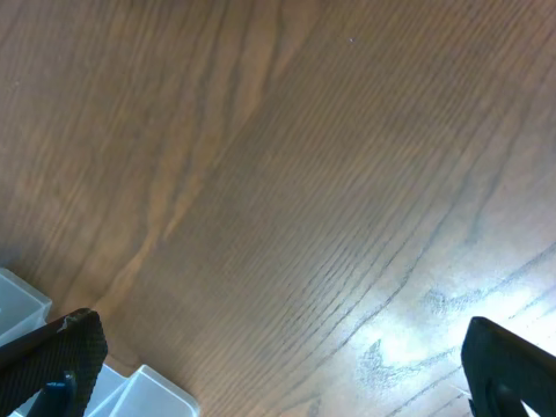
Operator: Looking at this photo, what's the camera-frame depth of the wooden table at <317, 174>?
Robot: 27.1 centimeters
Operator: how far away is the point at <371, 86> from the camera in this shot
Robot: 25.0 centimeters
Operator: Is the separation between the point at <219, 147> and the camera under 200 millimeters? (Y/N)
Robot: N
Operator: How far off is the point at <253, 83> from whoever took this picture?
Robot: 26.5 centimeters
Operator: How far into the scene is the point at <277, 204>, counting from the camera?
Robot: 28.2 centimeters
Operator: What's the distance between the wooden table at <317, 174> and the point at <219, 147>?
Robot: 7.6 centimeters
